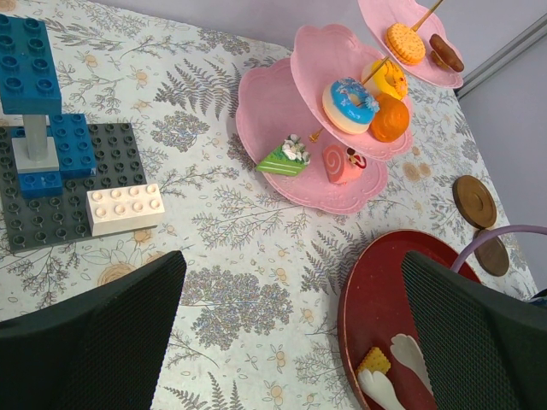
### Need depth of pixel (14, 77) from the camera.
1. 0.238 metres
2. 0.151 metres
1

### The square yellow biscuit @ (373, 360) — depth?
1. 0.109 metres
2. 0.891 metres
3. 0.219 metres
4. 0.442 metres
4

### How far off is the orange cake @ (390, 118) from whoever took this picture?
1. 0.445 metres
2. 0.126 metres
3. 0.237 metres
1

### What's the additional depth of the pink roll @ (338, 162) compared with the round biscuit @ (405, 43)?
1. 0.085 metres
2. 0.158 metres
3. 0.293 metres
2

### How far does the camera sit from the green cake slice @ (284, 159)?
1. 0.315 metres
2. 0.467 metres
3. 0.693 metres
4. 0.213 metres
2

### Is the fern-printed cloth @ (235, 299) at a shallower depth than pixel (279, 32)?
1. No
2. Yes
2

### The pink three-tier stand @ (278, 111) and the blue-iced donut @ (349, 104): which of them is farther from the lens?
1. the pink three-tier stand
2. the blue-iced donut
1

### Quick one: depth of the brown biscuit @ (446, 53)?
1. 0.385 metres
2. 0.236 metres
1

